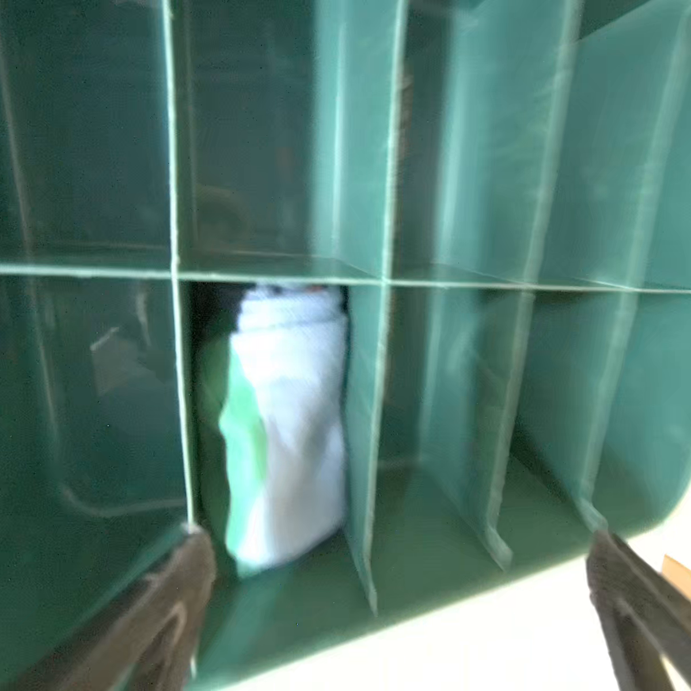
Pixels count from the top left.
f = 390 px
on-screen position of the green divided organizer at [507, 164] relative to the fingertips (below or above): above
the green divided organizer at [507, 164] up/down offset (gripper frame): 3.0 in up
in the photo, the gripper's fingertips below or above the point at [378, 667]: above
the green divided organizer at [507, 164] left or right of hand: right
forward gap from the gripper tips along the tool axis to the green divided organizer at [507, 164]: 4.2 in
